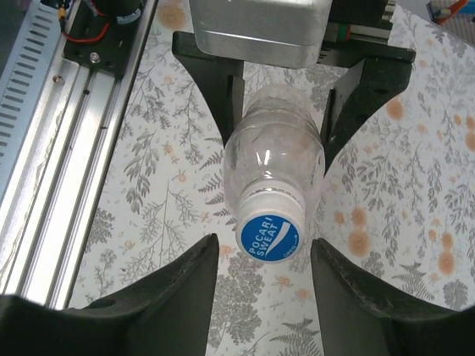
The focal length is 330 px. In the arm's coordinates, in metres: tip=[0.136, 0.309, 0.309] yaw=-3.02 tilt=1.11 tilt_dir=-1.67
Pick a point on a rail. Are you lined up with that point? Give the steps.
Rail: pixel (41, 144)
Spot straight below the gripper: (263, 244)
Offset right in the picture: about -0.157 m
Offset up in the picture: about 0.128 m
Picture right, in the arm's axes = (cos(yaw), sin(yaw)) = (cos(-3.02), sin(-3.02)) = (-0.993, -0.121)
Picture up, in the arm's axes = (-sin(yaw), cos(yaw)) = (0.121, -0.993)
Move = offset right * picture right + offset up * picture up = -0.157 * (-0.993, -0.121) + 0.128 * (0.121, -0.993) = (0.171, -0.108) m
New position = tip + move = (0.136, 0.309) + (0.171, -0.108) = (0.307, 0.201) m
Distance to move = sqrt(0.171^2 + (-0.108)^2) = 0.202 m
Lined up (within 0.02 m)? 0.202 >= 0.02, so no
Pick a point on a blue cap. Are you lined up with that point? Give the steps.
Blue cap: pixel (270, 236)
Spot straight below the gripper: (263, 244)
Offset right in the picture: about 0.001 m
Offset up in the picture: about 0.003 m
Picture right, in the arm's axes = (cos(yaw), sin(yaw)) = (cos(-3.02), sin(-3.02)) = (-0.993, -0.121)
Picture up, in the arm's axes = (-sin(yaw), cos(yaw)) = (0.121, -0.993)
Move = offset right * picture right + offset up * picture up = 0.001 * (-0.993, -0.121) + 0.003 * (0.121, -0.993) = (-0.001, -0.003) m
New position = tip + move = (0.136, 0.309) + (-0.001, -0.003) = (0.135, 0.306) m
Distance to move = sqrt((-0.001)^2 + (-0.003)^2) = 0.003 m
Lined up (within 0.02 m)? 0.003 < 0.02, so yes
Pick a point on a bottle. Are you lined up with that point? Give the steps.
Bottle: pixel (274, 157)
Spot straight below the gripper: (263, 244)
Offset right in the picture: about 0.011 m
Offset up in the picture: about 0.046 m
Picture right, in the arm's axes = (cos(yaw), sin(yaw)) = (cos(-3.02), sin(-3.02)) = (-0.993, -0.121)
Picture up, in the arm's axes = (-sin(yaw), cos(yaw)) = (0.121, -0.993)
Move = offset right * picture right + offset up * picture up = 0.011 * (-0.993, -0.121) + 0.046 * (0.121, -0.993) = (-0.005, -0.047) m
New position = tip + move = (0.136, 0.309) + (-0.005, -0.047) = (0.131, 0.262) m
Distance to move = sqrt((-0.005)^2 + (-0.047)^2) = 0.047 m
Lined up (within 0.02 m)? 0.047 >= 0.02, so no
